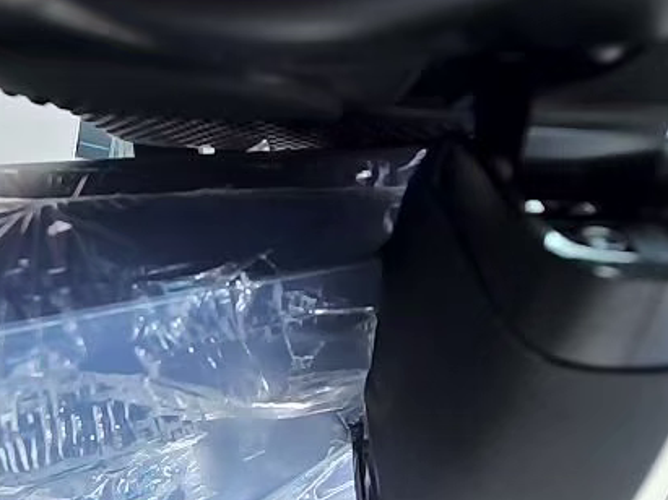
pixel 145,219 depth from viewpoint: 62 mm
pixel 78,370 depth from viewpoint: 64 mm
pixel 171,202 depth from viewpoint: 64 mm
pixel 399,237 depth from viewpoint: 68 mm
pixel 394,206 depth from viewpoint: 80 mm
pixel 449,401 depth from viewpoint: 62 mm
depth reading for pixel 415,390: 66 mm
